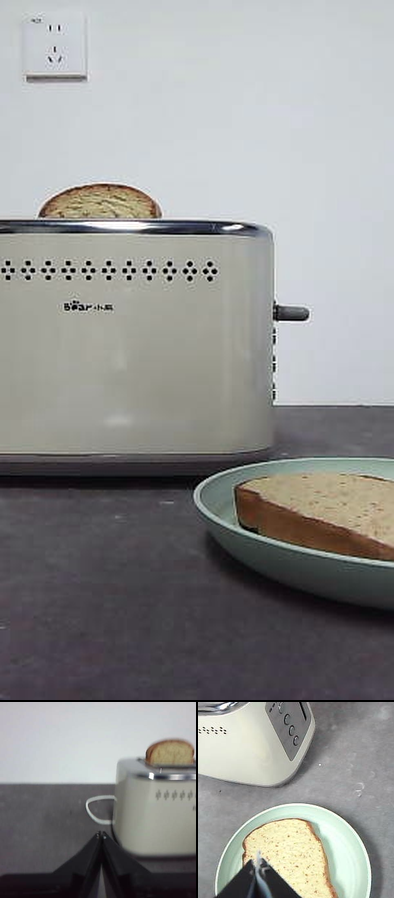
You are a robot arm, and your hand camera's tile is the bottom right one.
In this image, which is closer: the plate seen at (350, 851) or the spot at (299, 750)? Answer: plate seen at (350, 851)
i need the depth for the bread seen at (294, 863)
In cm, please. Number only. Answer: 37.6
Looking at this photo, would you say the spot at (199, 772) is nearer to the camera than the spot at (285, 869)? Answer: nope
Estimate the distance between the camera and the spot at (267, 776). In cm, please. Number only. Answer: 43.0
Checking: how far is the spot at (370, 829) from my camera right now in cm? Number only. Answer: 39.7
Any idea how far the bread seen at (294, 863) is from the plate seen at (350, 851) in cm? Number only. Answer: 7.1
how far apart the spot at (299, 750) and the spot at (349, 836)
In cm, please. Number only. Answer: 14.9
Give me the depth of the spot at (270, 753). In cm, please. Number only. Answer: 39.1
